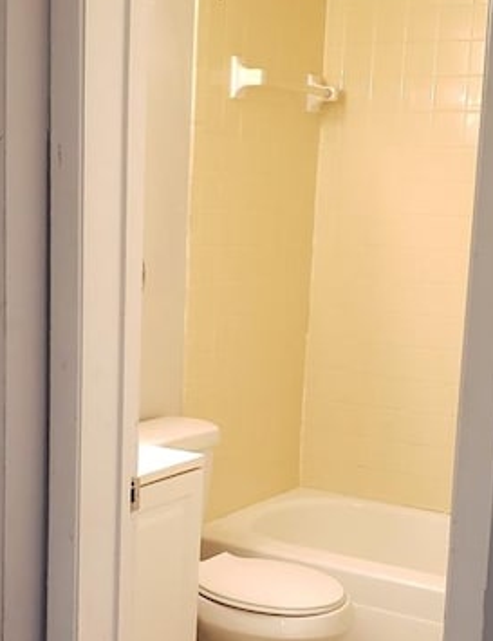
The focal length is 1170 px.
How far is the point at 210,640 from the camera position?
3132 millimetres

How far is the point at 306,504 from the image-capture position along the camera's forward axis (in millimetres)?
4232

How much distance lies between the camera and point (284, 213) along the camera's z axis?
13.6 feet

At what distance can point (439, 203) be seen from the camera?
417cm

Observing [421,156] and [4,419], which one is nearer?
[4,419]

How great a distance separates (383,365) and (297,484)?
0.57 m

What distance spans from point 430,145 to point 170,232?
115 cm

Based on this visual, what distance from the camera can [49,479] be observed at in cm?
195

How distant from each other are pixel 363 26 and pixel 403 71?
0.71ft

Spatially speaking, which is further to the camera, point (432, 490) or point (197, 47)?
point (432, 490)

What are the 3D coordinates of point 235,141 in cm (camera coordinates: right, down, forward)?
(-4, -57, 378)

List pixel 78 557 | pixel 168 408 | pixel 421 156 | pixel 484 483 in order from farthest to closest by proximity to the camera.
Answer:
pixel 421 156 > pixel 168 408 > pixel 78 557 > pixel 484 483

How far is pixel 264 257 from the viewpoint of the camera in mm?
4036

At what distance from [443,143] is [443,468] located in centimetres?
114

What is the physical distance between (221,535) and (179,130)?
1257 mm

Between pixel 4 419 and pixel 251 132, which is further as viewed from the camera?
pixel 251 132

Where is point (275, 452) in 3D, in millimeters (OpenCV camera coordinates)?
(103, 479, 4250)

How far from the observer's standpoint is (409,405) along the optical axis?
425 cm

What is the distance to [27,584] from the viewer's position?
193 cm

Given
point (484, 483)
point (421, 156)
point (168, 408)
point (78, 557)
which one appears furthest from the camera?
point (421, 156)

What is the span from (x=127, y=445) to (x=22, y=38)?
704 mm

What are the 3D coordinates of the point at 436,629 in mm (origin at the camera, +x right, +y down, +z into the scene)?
(553, 904, 3432)

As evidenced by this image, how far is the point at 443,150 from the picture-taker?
4.15 metres
